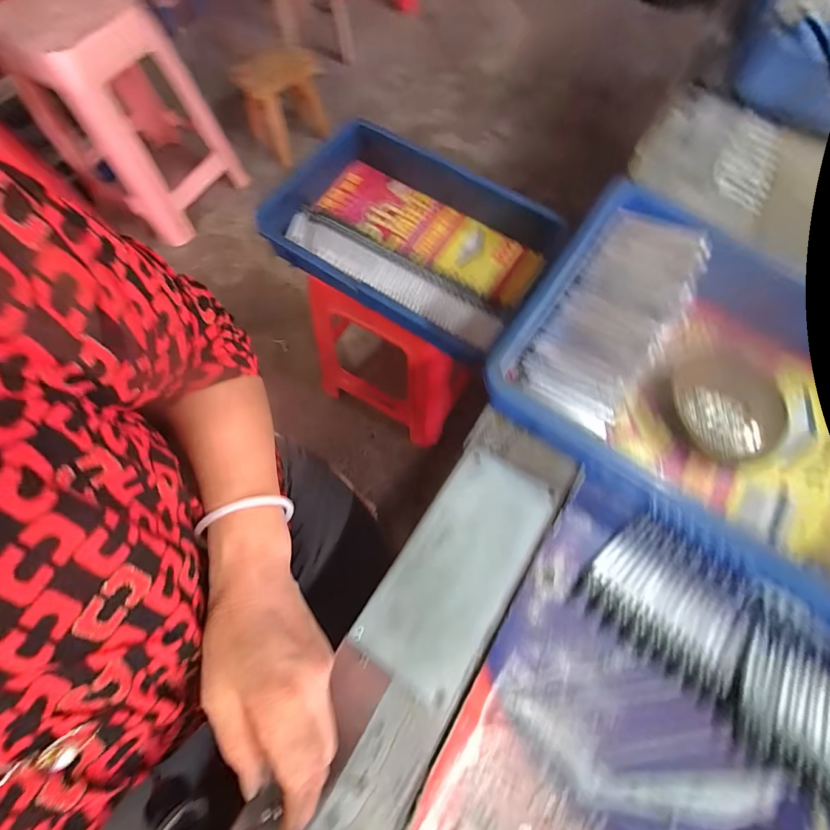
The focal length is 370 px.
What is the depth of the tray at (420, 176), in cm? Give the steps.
Edges: (322, 143), (545, 270)
Real size ≈ 42.5 cm
Size in the image = √((545 - 322)² + (270 - 143)²) = 257 px
Depth = focal length × real size / size in the image = 370 × 42.5 / 257 = 61.2 cm
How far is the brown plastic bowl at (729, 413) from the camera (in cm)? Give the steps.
Edges: (673, 405), (786, 406)
Real size ≈ 11.3 cm
Size in the image = √((786 - 673)² + (406 - 405)²) = 113 px
Depth = focal length × real size / size in the image = 370 × 11.3 / 113 = 37.0 cm
